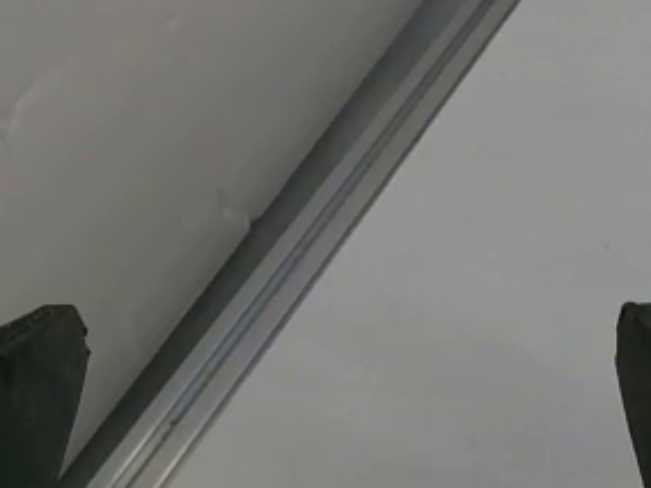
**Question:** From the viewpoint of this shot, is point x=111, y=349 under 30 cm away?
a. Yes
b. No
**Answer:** b

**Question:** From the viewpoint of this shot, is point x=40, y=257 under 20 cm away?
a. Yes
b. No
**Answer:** b

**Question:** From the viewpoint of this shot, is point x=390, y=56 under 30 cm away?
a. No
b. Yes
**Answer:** a

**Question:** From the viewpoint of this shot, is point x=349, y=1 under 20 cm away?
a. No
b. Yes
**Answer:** a

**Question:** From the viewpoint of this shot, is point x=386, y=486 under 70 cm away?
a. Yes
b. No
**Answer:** a

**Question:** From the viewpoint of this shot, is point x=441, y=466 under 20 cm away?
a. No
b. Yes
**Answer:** a

